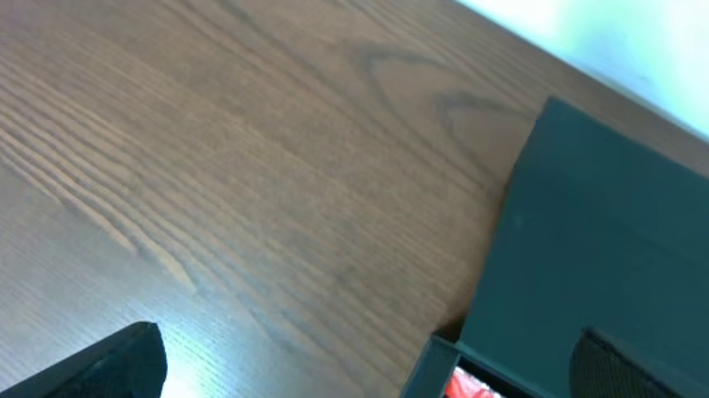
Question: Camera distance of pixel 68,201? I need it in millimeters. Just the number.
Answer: 382

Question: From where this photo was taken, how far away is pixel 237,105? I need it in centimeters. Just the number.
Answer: 40.0

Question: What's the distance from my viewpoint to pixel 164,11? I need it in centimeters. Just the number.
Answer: 41.7

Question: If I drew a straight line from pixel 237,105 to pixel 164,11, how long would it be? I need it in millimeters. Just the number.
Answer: 120

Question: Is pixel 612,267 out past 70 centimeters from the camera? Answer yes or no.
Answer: No.

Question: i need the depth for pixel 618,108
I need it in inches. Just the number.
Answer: 16.0

